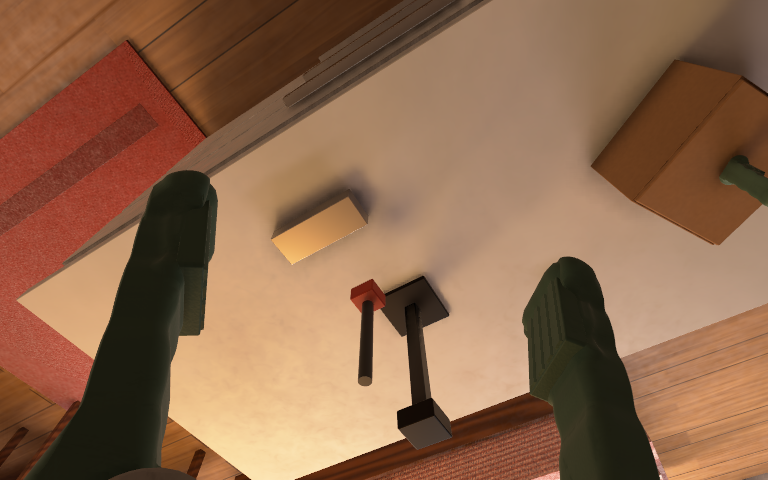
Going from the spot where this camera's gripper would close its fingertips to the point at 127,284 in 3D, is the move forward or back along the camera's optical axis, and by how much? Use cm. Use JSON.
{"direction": "back", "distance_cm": 5.3}

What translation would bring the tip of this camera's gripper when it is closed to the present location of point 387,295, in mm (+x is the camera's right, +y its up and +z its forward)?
(6, -83, 536)

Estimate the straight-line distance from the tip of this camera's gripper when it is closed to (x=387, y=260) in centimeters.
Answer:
51.2

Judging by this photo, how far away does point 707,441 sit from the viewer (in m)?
2.264

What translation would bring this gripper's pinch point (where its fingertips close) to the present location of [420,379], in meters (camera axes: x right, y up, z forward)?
(0.047, -0.174, 0.412)

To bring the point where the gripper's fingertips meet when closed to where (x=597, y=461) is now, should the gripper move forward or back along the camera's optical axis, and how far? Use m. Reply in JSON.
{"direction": "back", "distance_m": 0.057}

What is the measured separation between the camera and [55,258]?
5.324 ft

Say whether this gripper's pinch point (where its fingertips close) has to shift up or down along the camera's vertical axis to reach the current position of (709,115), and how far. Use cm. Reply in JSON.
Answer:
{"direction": "up", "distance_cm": 12.9}

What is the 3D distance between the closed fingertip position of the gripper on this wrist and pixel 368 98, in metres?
0.429

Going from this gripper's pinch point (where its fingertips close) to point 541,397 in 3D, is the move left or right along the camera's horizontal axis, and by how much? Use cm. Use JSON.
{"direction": "right", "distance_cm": 4.2}

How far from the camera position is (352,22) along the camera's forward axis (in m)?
1.242

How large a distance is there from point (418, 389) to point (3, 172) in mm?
1664

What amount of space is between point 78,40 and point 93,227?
0.638 meters

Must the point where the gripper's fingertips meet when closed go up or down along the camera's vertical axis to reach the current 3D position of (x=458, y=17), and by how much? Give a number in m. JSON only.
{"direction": "up", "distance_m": 0.264}

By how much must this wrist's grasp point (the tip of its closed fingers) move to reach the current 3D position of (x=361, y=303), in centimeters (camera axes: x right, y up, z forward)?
(-3.0, -8.2, 44.4)

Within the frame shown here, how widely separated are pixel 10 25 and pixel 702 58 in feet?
5.514

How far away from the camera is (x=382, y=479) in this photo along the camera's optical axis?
72.28 inches

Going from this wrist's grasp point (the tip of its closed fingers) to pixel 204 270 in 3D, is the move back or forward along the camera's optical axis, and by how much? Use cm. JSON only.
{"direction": "back", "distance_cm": 4.2}

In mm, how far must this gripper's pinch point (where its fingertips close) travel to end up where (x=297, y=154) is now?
456

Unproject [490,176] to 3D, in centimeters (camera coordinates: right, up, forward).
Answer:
(14.4, 8.6, 58.0)
